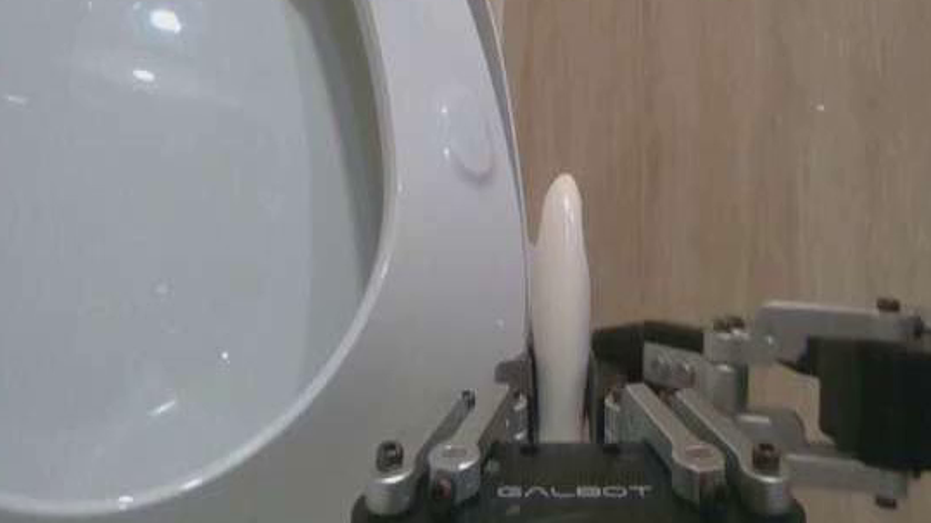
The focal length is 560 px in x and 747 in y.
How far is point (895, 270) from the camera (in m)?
0.459
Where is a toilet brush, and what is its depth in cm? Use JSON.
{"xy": [558, 299], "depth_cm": 20.0}
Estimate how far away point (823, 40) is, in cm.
51.5
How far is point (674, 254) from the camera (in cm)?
61.1
